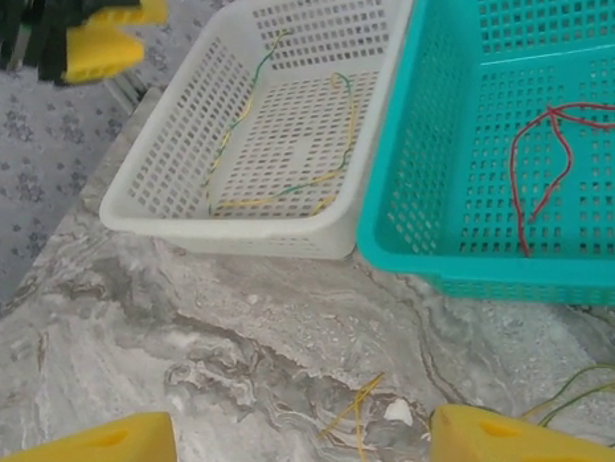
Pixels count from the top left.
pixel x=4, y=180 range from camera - 0.700 meters.
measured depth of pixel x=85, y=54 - 0.367 meters.
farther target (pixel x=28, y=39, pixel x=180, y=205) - Pixel x=180, y=205.
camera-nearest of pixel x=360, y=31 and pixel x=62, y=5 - Pixel x=62, y=5.
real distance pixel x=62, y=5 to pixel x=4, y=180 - 0.486 meters.
